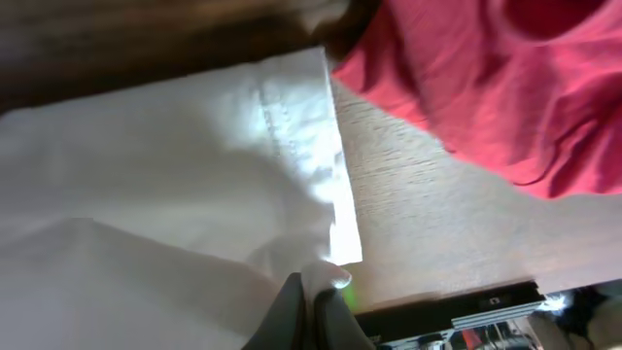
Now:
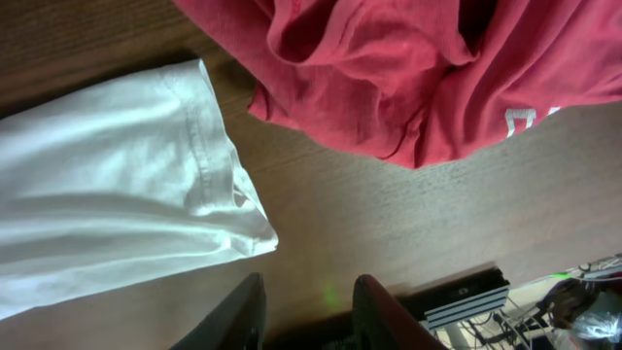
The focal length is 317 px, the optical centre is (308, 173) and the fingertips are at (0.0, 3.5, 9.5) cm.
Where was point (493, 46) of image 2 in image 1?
out of view
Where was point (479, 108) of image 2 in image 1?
out of view
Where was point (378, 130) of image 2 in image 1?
[538, 148]
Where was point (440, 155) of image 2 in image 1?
[582, 184]
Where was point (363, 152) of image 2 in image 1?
[503, 174]
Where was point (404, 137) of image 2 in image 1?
[556, 159]
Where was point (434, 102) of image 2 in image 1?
[616, 114]
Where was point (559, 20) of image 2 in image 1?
out of view
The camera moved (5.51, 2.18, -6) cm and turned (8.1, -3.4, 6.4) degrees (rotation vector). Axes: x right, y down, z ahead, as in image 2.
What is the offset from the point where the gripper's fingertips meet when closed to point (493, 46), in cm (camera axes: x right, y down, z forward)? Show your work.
In image 1: out of view, so can't triangulate
Depth by eye: about 14.3 cm
Right of the camera: about 8.5 cm
Down from the camera: about -5.8 cm
Offset = (right, down, depth) - fingertips = (8.5, -5.8, 14.3) - (0.0, 3.5, 9.5) = (8.5, -9.3, 4.8) cm
Would the fingertips close on that exact spot? no
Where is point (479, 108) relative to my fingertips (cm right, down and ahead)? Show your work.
In image 1: out of view, so can't triangulate
Depth by eye: about 16.4 cm
Right of the camera: about 9.0 cm
Down from the camera: about -3.4 cm
Offset = (right, down, depth) - fingertips = (9.0, -3.4, 16.4) - (0.0, 3.5, 9.5) = (9.0, -6.9, 6.9) cm
Would the fingertips close on that exact spot? no
